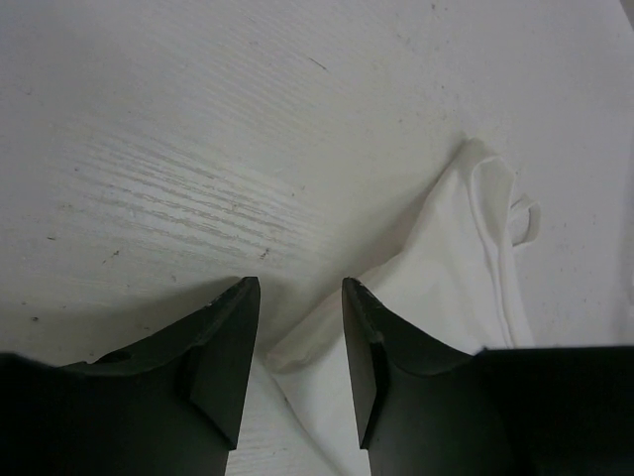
Sideways adjustment for the fabric at column 450, row 283 in mm?
Answer:
right: 91 millimeters
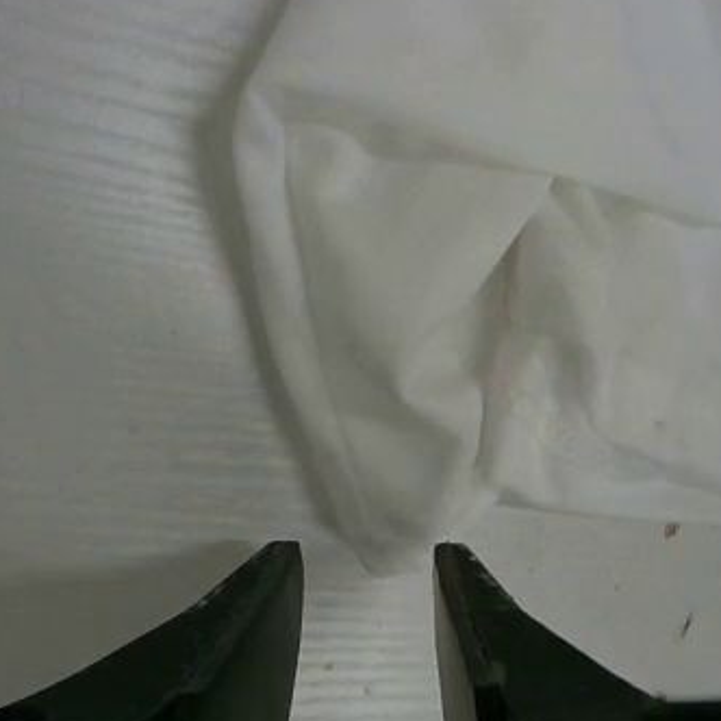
Sideways adjustment for the fabric at column 615, row 211 in mm?
Answer:
right: 53 millimeters
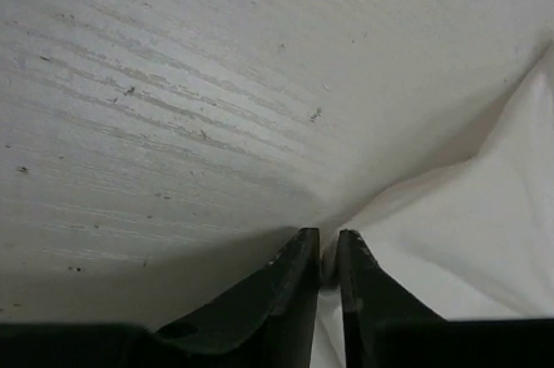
Sideways adjustment for the fabric at column 484, row 235 in mm?
Answer:
right: 67 millimeters
